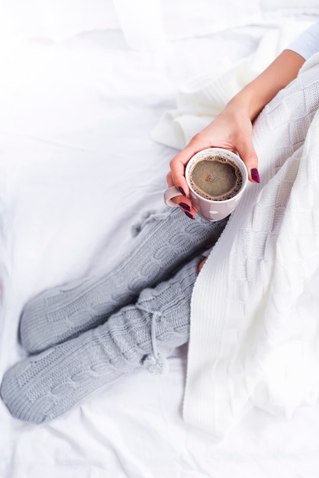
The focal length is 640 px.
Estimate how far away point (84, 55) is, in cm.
131.3
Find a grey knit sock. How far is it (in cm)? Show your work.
Pixel: (119, 282)
Edge pixels: (21, 341), (226, 221)
Apparent size = √((226 − 21)² + (341 − 221)²) = 238 px
Actual size ≈ 39.1 cm
Depth = focal length × actual size / apparent size = 640 × 39.1 / 238 = 105.1 cm
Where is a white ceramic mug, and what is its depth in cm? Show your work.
Pixel: (204, 202)
Edge pixels: (194, 206), (238, 156)
Apparent size = √((238 − 194)² + (206 − 156)²) = 67 px
Actual size ≈ 8.6 cm
Depth = focal length × actual size / apparent size = 640 × 8.6 / 67 = 82.1 cm
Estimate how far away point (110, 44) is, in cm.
133.8
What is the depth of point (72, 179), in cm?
115.3
